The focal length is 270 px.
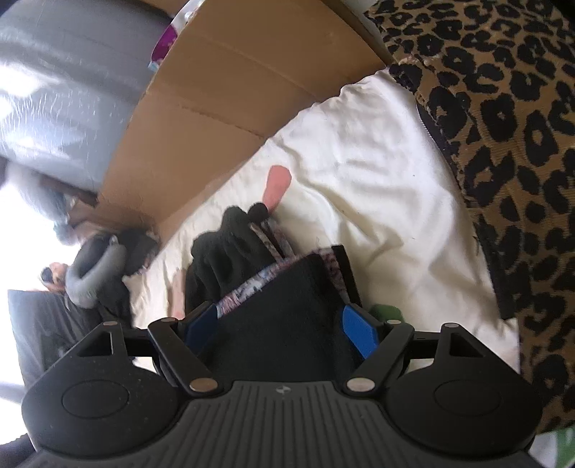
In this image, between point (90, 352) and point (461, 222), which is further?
point (461, 222)

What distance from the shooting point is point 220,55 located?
0.235 meters

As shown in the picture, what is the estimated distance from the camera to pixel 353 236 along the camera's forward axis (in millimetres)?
222

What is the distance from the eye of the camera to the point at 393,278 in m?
0.191

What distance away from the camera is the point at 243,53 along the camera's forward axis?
0.776 ft

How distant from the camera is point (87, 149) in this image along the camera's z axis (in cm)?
47.5

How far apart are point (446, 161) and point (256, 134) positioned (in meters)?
0.291

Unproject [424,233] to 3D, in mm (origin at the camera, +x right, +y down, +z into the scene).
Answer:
(102, -8, 178)

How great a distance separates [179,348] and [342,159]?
23.5cm

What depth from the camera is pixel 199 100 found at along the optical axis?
30.6 cm

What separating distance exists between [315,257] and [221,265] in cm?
14.5

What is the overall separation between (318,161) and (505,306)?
22.8 cm

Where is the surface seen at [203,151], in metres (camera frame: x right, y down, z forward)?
(-0.140, -0.159, 0.424)

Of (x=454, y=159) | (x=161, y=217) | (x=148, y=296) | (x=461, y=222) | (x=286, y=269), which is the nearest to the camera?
(x=454, y=159)

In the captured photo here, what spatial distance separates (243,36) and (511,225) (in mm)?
282

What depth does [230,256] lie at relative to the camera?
0.951 ft

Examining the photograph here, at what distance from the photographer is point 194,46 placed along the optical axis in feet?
0.704

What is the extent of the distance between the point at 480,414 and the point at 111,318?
30.91 inches

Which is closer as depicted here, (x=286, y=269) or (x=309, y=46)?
(x=286, y=269)

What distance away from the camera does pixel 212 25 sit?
192 mm

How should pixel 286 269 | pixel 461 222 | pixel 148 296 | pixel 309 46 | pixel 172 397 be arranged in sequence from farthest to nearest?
1. pixel 148 296
2. pixel 309 46
3. pixel 286 269
4. pixel 461 222
5. pixel 172 397

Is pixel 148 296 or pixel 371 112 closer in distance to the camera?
pixel 371 112

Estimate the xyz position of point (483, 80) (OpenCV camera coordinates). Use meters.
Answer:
(0.109, -0.090, 0.095)
